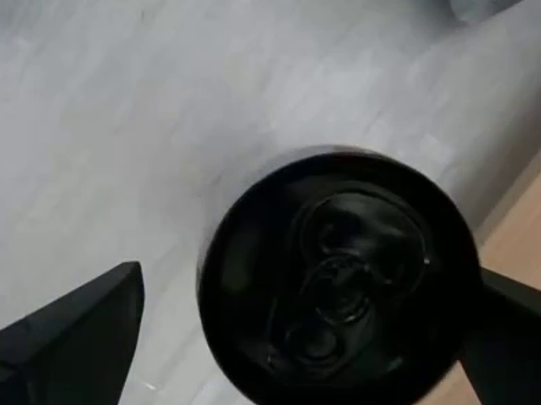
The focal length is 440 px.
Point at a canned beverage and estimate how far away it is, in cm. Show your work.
Position in the image: (340, 290)
Endpoints: (239, 389), (439, 189)
Apparent span = sqrt((439 - 239)^2 + (389 - 189)^2) = 283 px
Physical span: about 5.3 cm
Distance = focal length * physical span / apparent span = 440 * 5.3 / 283 = 8.2 cm
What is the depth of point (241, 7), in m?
0.23
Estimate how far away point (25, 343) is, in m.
0.07
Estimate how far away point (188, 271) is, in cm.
24.0
